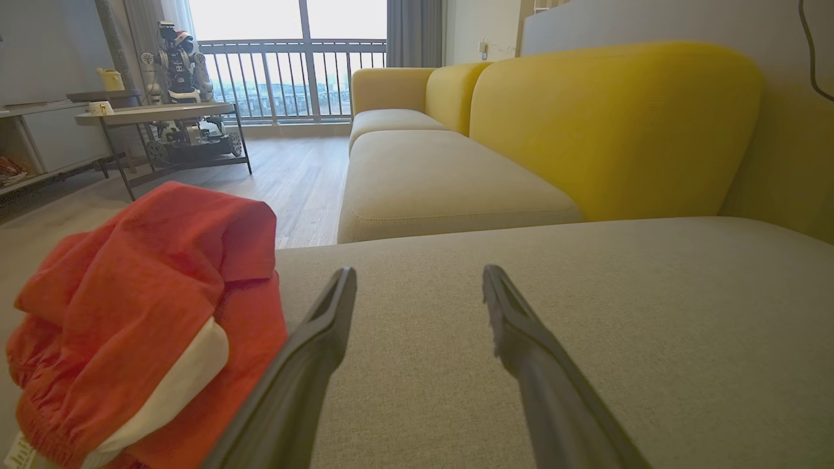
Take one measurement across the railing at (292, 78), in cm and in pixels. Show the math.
Actual size: about 73.2 cm
Edge pixels: (292, 40), (293, 120)
Size in the image = sqrt((293 - 292)^2 + (120 - 40)^2) = 80 px
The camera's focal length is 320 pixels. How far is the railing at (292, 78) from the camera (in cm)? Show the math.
Depth = focal length * actual size / size in the image = 320 * 73.2 / 80 = 292.8 cm
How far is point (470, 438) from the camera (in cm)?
21.2
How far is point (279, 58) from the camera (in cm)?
296.9
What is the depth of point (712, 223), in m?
0.537
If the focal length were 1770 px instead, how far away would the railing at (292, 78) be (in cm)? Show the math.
Depth = focal length * actual size / size in the image = 1770 * 73.2 / 80 = 1619.5 cm
